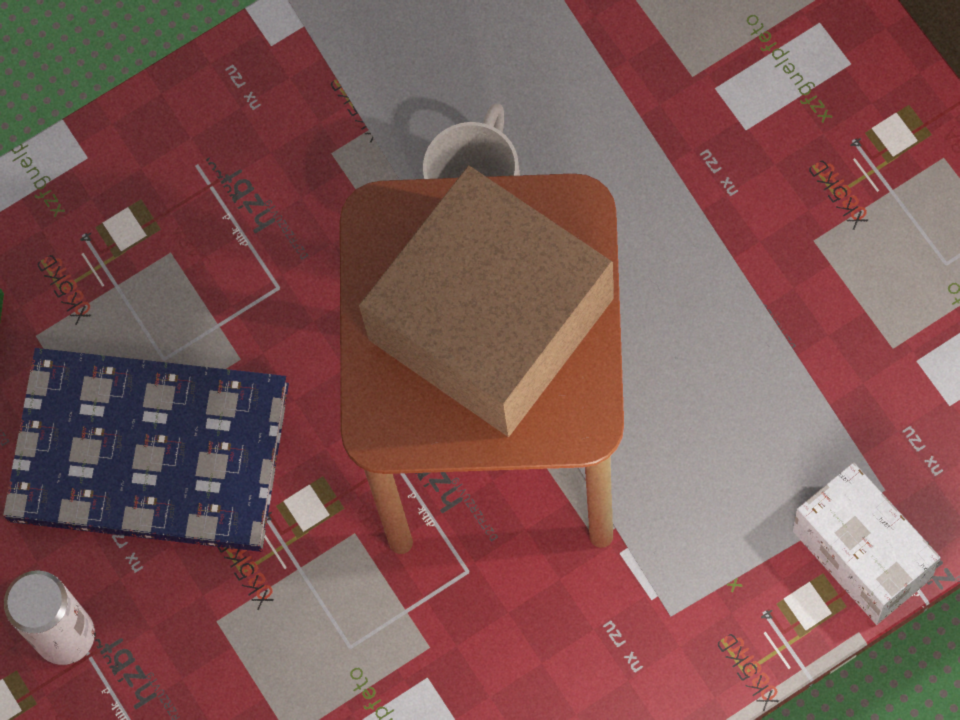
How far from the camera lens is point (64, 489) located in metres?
2.546

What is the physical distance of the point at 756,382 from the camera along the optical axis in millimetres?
2564

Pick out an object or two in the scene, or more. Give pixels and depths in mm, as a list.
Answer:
- box [865, 543]: 2434 mm

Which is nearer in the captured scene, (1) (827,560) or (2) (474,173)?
(2) (474,173)

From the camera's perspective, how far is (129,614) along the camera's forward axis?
8.304 feet

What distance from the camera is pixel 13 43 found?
3.695 metres

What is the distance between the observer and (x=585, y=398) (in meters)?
2.239

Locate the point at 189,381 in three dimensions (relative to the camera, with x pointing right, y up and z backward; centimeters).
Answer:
(-25.6, -1.9, -257.0)

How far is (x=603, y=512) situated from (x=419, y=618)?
209 mm

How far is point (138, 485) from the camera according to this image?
8.345 ft

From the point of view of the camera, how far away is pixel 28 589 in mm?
2404

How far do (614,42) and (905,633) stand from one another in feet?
3.359

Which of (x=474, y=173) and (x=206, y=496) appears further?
(x=206, y=496)

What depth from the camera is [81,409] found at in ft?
8.424

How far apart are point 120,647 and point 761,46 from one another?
793mm

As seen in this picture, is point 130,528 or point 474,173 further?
point 130,528

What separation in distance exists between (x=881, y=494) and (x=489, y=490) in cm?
34.4

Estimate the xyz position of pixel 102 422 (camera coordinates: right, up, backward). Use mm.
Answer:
(-332, -55, -2563)
